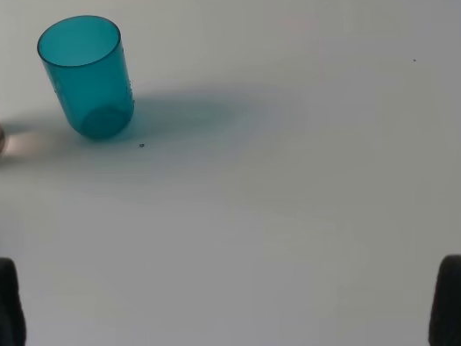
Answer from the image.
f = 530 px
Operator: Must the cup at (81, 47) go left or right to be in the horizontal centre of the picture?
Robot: right
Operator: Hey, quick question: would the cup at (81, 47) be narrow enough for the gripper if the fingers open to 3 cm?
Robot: no
